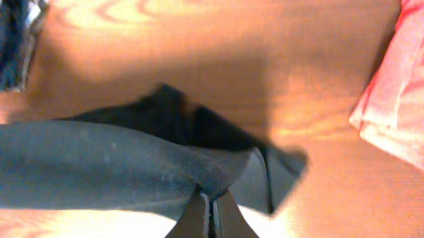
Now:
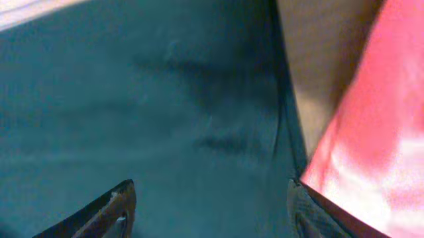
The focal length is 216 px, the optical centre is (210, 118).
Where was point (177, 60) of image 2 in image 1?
[288, 53]
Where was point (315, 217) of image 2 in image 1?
on the gripper
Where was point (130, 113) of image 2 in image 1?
[254, 77]
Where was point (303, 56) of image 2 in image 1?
[356, 57]
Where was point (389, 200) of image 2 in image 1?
[397, 127]
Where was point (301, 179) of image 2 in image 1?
[352, 115]
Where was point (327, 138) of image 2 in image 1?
[366, 95]
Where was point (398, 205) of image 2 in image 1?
[401, 129]
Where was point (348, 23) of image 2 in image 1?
[377, 45]
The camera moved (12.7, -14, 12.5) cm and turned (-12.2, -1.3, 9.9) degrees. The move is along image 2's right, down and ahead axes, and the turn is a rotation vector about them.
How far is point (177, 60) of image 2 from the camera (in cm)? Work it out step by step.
Same point in image 1: (288, 53)
Lens distortion: small
Without the rotation = (288, 53) rotated by (12.2, 1.3, -9.9) degrees = (284, -17)
Parallax in x = 284 - 177 = 107 px
Pixels from centre = 284 - 210 = 74 px
Depth = (focal length · move right - pixels from centre · move ahead) / parallax = (216 · 12.7 - 74 · 12.5) / 107 = (2743.2 - 925) / 107 = 1818.2 / 107 = 17.0 cm
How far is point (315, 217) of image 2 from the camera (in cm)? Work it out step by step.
Same point in image 1: it moves with the camera, so can't triangulate
Depth ≈ 7.0 cm
